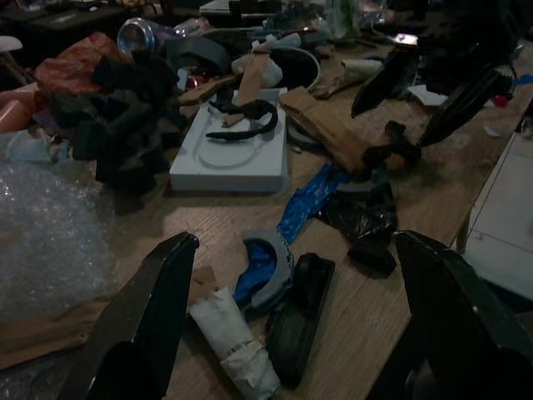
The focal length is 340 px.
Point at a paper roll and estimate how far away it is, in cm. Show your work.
Pixel: (234, 337)
Edge pixels: (218, 358), (254, 338)
Span in pixels = √((254 − 218)² + (358 − 338)²) = 41 px
True span ≈ 2.3 cm
Depth = focal length × true span ÷ span in pixels = 340 × 2.3 ÷ 41 = 19.1 cm
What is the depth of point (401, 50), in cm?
31.0
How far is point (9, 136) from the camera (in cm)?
30.1
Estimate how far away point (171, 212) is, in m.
0.300
